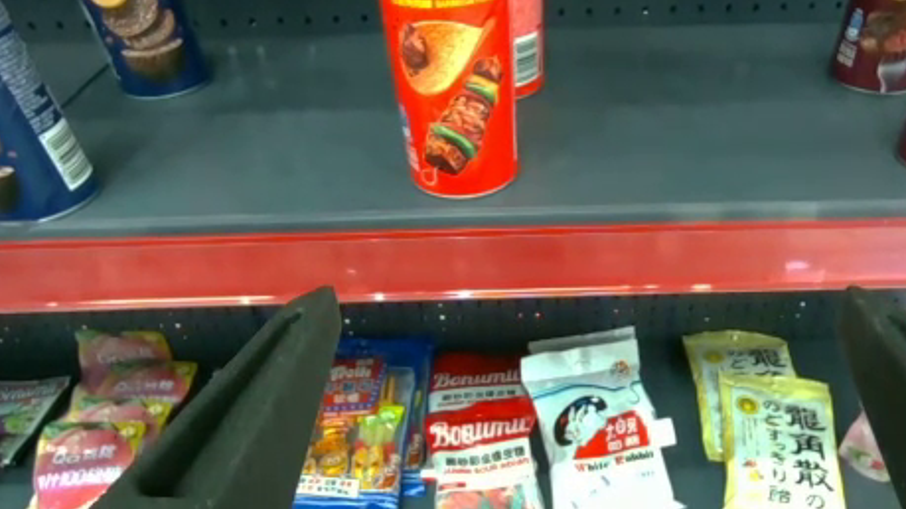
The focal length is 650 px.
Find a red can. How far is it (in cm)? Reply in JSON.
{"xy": [447, 12], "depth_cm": 31.1}
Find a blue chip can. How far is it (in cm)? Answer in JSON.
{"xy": [135, 12], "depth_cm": 44.8}
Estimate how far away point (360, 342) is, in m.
0.835
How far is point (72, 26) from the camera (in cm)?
57.6
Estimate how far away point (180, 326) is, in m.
0.841
